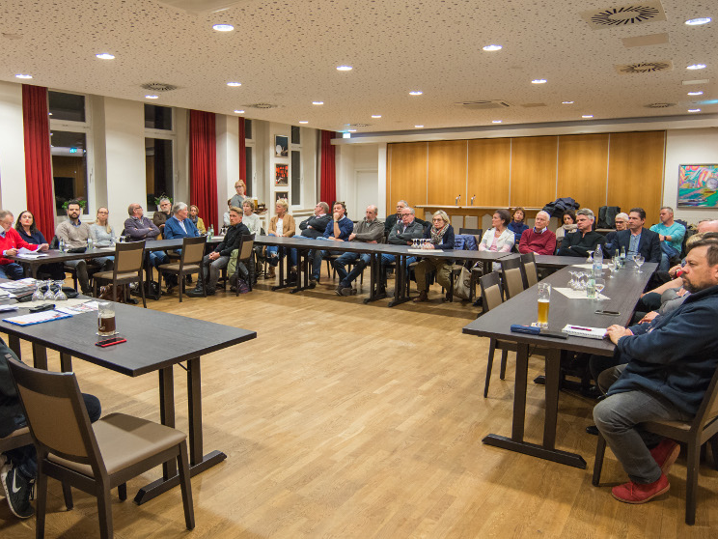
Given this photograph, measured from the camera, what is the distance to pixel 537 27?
4964mm

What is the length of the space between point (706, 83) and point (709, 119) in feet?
12.2

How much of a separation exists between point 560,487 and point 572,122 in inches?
410

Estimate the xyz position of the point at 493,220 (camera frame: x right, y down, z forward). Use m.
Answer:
(1.60, -0.58, 7.27)

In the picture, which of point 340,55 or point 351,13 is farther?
point 340,55

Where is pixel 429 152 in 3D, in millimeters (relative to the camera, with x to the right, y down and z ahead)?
(1644, -2754, 14158)

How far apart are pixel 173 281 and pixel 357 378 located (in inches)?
193

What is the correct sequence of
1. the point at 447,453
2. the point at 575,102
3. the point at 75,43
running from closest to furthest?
the point at 447,453 → the point at 75,43 → the point at 575,102

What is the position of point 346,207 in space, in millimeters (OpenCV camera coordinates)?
(-337, -1645, 15741)

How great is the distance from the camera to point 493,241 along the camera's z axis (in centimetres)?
750

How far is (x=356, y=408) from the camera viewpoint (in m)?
3.91

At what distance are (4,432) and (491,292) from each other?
10.1 feet

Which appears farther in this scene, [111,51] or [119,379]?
[111,51]

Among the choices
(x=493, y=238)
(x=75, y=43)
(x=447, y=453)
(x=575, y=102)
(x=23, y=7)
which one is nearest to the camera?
(x=447, y=453)

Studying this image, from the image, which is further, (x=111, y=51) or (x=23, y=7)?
(x=111, y=51)

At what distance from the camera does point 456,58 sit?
19.9 ft

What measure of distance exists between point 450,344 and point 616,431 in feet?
9.19

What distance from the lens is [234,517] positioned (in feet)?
8.44

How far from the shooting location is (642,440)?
2.82 meters

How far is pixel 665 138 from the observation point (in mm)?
11895

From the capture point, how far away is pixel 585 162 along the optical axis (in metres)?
12.6

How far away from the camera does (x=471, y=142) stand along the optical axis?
13.7 metres

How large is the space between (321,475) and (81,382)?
2205 millimetres
